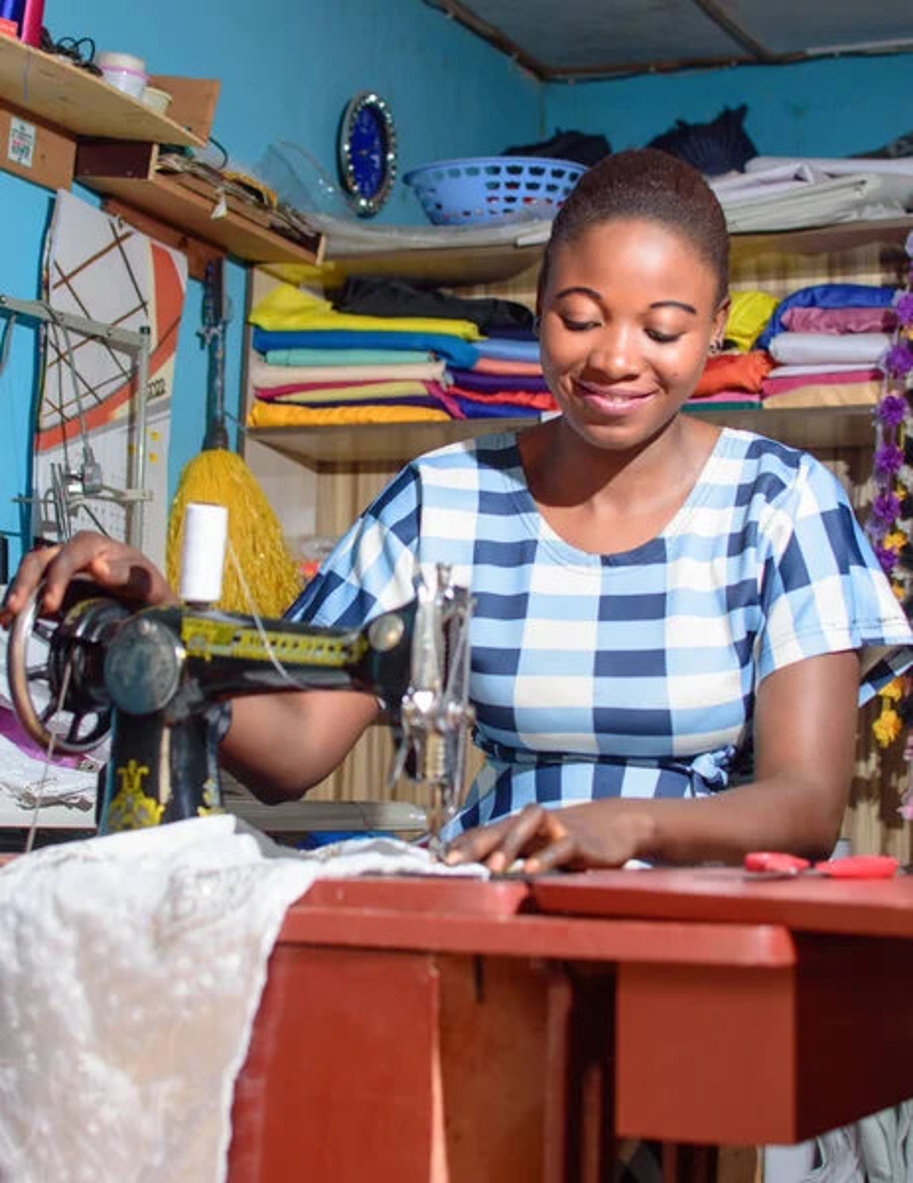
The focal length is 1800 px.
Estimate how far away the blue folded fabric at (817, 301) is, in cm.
352.0
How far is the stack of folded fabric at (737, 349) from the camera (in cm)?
355.3
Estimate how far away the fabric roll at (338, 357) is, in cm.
365.2
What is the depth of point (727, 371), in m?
3.543
